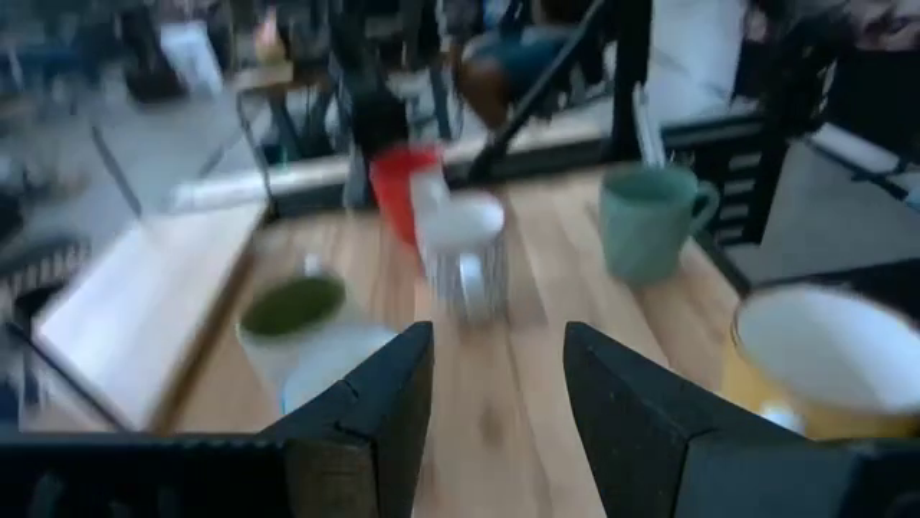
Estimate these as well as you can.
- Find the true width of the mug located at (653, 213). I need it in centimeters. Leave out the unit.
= 10.8
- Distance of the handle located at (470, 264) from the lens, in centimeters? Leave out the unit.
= 38.6
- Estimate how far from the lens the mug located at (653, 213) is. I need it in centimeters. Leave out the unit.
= 41.0
